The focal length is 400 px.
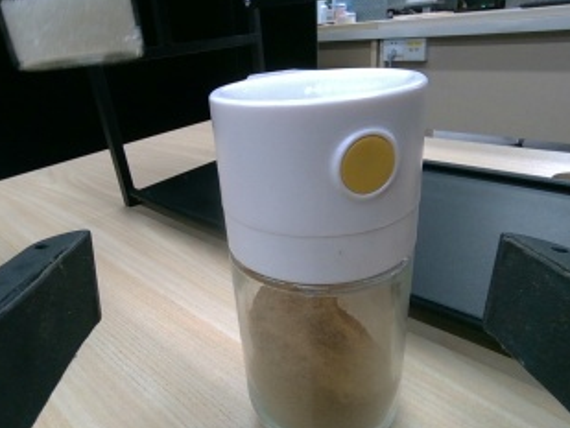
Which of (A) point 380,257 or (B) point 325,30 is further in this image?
(B) point 325,30

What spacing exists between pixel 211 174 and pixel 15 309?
376 mm

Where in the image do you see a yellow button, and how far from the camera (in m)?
(368,165), 0.105 m

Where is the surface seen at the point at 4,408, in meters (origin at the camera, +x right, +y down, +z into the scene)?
(-0.043, 0.030, 0.057)

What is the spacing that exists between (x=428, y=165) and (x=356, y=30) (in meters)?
1.499

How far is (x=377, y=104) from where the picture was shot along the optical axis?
0.100 metres

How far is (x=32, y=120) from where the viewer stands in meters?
1.157

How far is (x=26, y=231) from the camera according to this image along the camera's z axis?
0.347 meters

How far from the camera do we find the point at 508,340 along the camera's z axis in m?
0.092

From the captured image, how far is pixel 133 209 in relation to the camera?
0.381 meters

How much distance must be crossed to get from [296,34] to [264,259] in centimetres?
166.4

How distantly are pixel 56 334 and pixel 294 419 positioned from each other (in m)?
0.104

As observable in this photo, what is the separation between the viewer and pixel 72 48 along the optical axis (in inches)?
7.40

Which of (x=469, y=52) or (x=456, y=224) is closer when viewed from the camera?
(x=456, y=224)

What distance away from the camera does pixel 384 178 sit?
10.8 cm

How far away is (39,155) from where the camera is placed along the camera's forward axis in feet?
3.904

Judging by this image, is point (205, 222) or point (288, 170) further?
point (205, 222)

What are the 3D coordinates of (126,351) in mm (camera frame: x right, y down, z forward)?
(-86, 75, 211)
